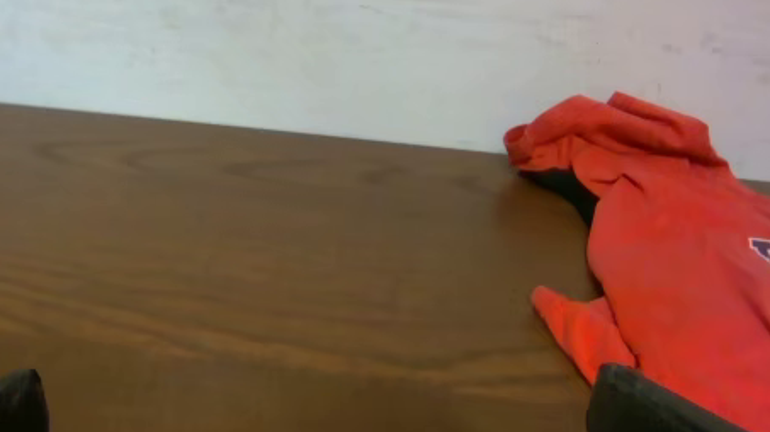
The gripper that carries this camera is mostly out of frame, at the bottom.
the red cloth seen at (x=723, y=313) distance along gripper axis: 8.6 in
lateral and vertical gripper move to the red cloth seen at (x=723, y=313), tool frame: right 10.2 in and down 5.2 in
